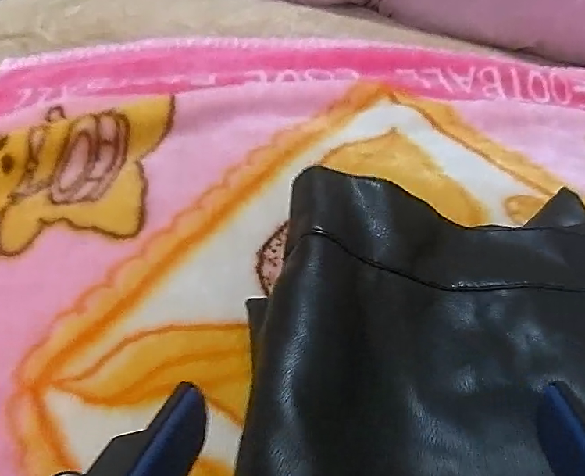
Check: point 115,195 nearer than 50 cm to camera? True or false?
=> true
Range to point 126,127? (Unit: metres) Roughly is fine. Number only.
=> 0.36
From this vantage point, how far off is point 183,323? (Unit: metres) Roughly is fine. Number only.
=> 0.24
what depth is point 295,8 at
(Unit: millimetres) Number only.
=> 789
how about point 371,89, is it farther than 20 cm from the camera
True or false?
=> true
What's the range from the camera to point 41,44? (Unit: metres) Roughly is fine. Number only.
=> 0.66
